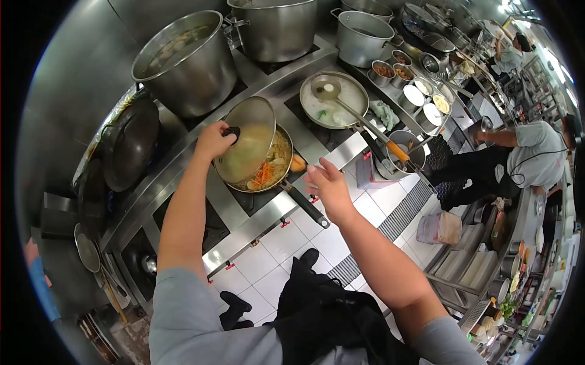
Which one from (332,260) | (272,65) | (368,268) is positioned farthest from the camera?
(332,260)

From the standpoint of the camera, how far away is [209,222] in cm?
68.7

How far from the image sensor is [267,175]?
26.00 inches

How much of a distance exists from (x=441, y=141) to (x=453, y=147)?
0.212 m

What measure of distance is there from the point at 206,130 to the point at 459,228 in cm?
174.3

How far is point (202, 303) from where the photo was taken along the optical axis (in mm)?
224

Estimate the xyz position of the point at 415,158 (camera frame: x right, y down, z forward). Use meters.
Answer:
(0.698, -0.137, 0.992)

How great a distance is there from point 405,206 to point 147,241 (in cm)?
186.5

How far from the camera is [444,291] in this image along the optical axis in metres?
0.989

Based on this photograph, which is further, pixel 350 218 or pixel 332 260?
pixel 332 260

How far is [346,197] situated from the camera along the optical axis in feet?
1.234

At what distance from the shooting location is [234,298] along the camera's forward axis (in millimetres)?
1205

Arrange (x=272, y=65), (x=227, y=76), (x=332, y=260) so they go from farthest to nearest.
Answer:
(x=332, y=260)
(x=272, y=65)
(x=227, y=76)

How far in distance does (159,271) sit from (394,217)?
1636 mm

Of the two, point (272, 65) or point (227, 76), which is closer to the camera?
point (227, 76)

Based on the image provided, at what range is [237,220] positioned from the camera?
2.287ft

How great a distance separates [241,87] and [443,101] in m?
0.943

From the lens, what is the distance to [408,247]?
1.417m

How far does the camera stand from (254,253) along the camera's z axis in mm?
1327

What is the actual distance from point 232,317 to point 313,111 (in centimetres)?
137.2

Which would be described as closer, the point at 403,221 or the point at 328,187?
the point at 328,187

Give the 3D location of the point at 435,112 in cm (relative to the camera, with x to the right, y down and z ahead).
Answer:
(62.8, -31.9, 67.6)

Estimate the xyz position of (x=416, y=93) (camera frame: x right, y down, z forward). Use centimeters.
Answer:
(53.4, -40.4, 68.4)
